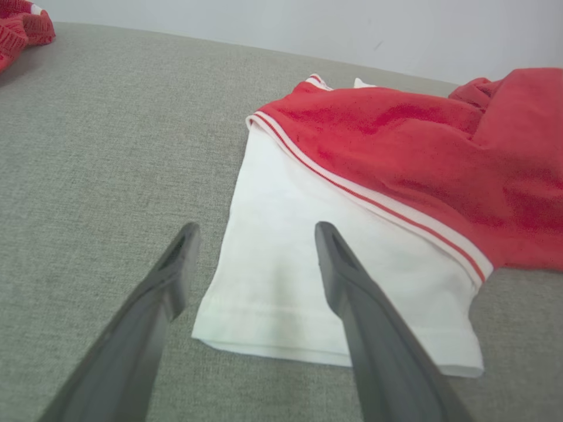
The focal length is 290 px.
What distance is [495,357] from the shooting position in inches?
5.71

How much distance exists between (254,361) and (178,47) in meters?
0.352

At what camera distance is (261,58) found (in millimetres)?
344

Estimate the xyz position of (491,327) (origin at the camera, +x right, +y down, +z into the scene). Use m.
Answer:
(0.113, 0.063, 0.155)

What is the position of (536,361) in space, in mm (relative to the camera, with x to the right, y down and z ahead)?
(134, 79, 148)

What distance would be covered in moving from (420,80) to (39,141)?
44.6 centimetres

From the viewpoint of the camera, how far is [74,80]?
0.228m

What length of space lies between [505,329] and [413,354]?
0.447ft

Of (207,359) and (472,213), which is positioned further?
(472,213)

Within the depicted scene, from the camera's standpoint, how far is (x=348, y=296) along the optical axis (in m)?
0.079

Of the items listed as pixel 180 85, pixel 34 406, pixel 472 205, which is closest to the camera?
pixel 34 406

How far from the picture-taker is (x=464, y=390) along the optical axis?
0.428 ft

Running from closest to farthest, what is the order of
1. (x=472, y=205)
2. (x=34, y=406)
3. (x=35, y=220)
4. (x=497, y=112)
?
(x=34, y=406)
(x=35, y=220)
(x=472, y=205)
(x=497, y=112)

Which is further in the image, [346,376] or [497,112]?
[497,112]

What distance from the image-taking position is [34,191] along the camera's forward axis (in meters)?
0.146

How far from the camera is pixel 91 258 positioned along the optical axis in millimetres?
132

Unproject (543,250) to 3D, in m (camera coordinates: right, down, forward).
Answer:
(0.164, 0.025, 0.183)

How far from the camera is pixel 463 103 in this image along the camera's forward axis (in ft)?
0.742

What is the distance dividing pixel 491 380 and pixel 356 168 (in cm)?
13.0

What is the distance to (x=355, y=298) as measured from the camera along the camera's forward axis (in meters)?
0.077

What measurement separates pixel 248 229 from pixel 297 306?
0.048 m

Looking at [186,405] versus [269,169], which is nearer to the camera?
[186,405]

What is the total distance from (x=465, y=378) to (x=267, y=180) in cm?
14.3
